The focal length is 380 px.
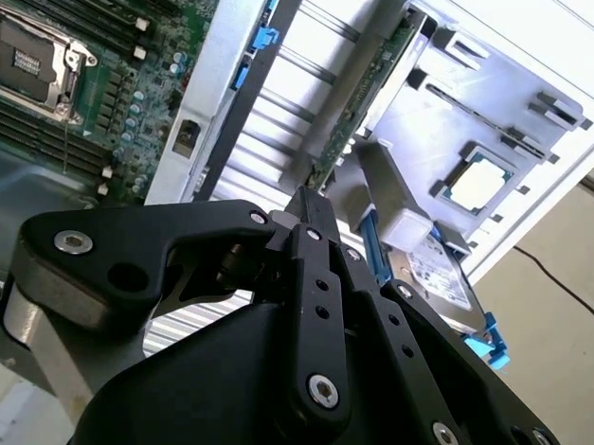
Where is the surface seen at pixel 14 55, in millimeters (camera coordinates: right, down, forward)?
(-230, -136, 300)

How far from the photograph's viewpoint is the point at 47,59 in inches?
11.86

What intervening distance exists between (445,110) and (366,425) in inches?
13.03

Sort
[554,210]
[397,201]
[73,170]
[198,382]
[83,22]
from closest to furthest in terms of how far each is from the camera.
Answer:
[198,382] < [397,201] < [83,22] < [73,170] < [554,210]

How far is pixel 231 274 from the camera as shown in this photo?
107 millimetres

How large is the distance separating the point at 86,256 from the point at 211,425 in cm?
3.7

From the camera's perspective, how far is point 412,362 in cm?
8.0

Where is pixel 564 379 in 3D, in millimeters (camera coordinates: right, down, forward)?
(1299, 763, 1812)

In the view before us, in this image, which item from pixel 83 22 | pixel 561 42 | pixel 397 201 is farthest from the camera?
pixel 561 42

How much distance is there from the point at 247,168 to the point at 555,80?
0.29m

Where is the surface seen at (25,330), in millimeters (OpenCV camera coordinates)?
(-51, 20, 70)

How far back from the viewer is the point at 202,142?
189 millimetres

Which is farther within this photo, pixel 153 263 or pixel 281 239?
pixel 281 239

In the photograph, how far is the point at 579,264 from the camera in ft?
4.78

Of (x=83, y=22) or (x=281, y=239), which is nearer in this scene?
(x=281, y=239)

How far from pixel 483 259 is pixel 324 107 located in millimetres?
264

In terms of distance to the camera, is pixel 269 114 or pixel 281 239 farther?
pixel 269 114

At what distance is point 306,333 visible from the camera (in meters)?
0.07

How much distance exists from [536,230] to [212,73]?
4.957ft

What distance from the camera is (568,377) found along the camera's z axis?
5.919 ft

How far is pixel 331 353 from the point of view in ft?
0.23

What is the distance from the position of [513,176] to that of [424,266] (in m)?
0.14

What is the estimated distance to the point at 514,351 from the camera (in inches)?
66.95
